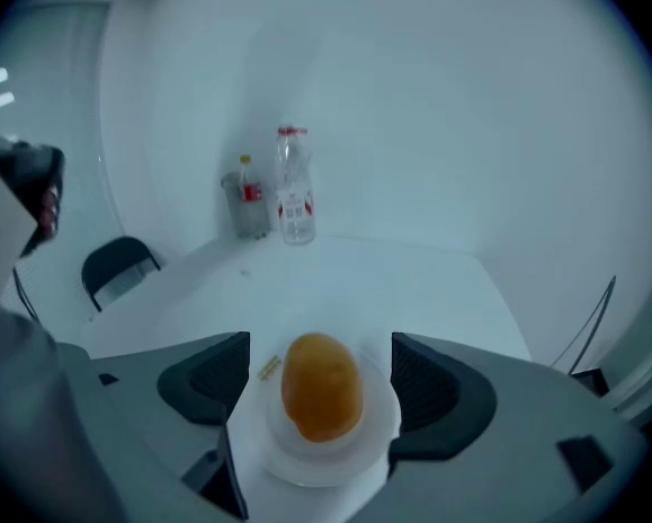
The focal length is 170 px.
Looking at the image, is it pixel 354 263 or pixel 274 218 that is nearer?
pixel 354 263

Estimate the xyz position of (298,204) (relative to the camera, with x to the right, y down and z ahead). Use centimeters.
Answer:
(-7.0, -14.8, 42.2)

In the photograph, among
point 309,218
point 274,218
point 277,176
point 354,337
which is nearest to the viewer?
point 354,337

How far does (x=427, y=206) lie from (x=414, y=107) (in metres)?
0.25

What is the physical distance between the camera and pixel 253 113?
1.255 ft

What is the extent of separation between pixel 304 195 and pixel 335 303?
11.04 inches

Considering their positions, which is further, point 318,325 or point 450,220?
point 450,220

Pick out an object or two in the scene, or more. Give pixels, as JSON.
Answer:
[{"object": "roll", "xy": [320, 398]}]

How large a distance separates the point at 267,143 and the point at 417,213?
1.555 ft

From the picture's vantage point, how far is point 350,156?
1.295 ft

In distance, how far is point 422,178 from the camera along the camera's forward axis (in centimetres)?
36.8

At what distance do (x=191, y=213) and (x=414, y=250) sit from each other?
2.930 ft

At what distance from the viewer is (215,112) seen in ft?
1.28

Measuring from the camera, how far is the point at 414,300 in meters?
0.30

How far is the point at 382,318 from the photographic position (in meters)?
0.28

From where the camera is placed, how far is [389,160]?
0.37 m

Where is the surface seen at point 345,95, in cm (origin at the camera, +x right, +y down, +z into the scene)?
(5.2, -41.2, 31.4)

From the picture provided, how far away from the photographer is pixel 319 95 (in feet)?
1.08
